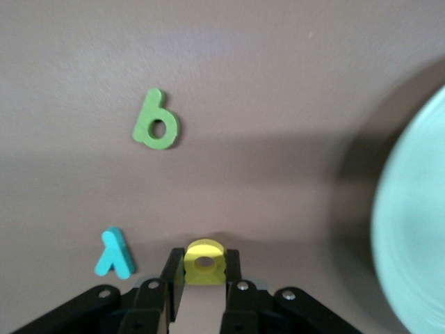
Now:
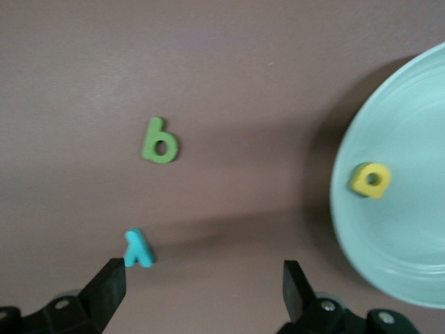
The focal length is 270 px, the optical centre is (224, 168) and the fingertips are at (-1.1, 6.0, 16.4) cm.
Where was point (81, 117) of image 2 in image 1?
[63, 81]
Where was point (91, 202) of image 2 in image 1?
[64, 189]
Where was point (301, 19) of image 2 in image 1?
out of view
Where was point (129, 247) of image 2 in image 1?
[105, 251]
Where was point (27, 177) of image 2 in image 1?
out of view
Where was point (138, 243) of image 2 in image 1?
[117, 247]
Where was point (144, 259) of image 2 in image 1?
[122, 267]
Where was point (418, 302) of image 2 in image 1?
out of view
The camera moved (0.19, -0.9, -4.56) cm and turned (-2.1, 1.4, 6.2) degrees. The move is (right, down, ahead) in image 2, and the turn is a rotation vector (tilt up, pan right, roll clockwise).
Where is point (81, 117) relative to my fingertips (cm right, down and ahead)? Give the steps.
Match in image 1: (63, 81)
Lens distortion: small
With the camera's turn undone = (63, 81) rotated by (2.1, -1.4, -6.2) degrees = (43, 87)
Disparity in x = 43 - 81 = -38 px
Pixels from centre = 43 - 224 = -181 px
Depth = (focal length * move right - pixels from centre * move ahead) / disparity = (270 * 0.19 - (-181) * (-4.56)) / (-38) = (51.3 - 825.36) / (-38) = -774.06 / (-38) = 20.4 cm
Right of the camera = (x - centre x) * depth / focal length = (81 - 224) * 20.4 / 270 = -10.8 cm
Down from the camera = (y - centre y) * depth / focal length = (117 - 168) * 20.4 / 270 = -3.9 cm
Offset = (right, down, depth) - fingertips = (-10.8, -3.9, 20.4) - (-1.1, 6.0, 16.4) = (-9.7, -9.9, 4.0) cm
Would closing now pinch that exact spot? no
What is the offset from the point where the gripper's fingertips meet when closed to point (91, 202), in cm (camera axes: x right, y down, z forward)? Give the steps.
Match in image 1: (64, 189)
Lens distortion: small
With the camera's turn undone = (64, 189) rotated by (2.1, -1.4, -6.2) degrees = (58, 197)
Disparity in x = 58 - 91 = -33 px
Pixels from centre = 58 - 224 = -166 px
Depth = (focal length * move right - pixels from centre * move ahead) / disparity = (270 * 0.19 - (-166) * (-4.56)) / (-33) = (51.3 - 756.96) / (-33) = -705.66 / (-33) = 21.4 cm
Right of the camera = (x - centre x) * depth / focal length = (91 - 224) * 21.4 / 270 = -10.5 cm
Down from the camera = (y - centre y) * depth / focal length = (202 - 168) * 21.4 / 270 = 2.7 cm
Offset = (right, down, depth) - fingertips = (-10.5, 2.7, 21.4) - (-1.1, 6.0, 16.4) = (-9.4, -3.3, 5.0) cm
Would closing now pinch that exact spot? no
